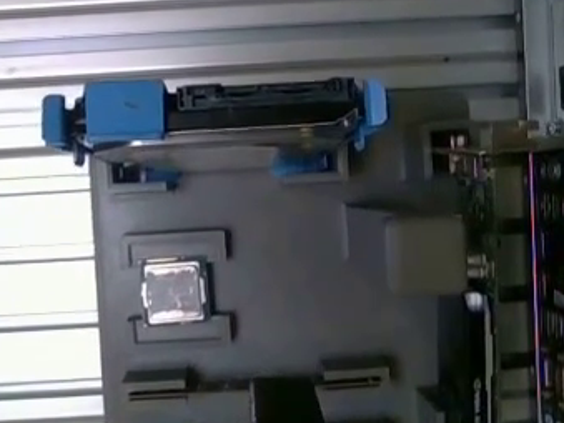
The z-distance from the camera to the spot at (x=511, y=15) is 38.6 centimeters.
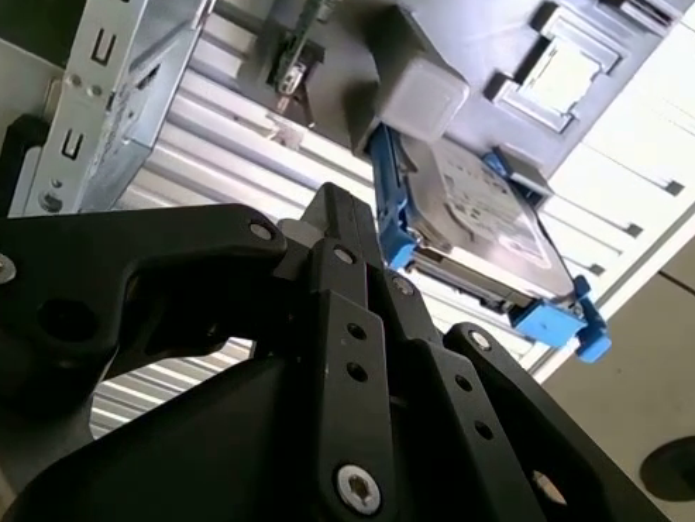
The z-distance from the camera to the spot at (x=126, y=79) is 18.5 centimeters.
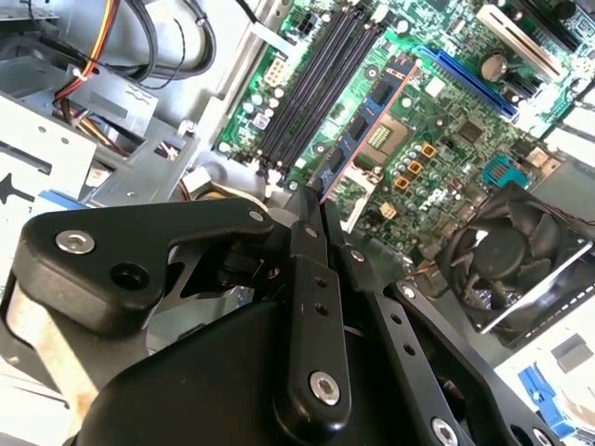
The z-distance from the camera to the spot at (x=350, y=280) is 10.8 centimeters.
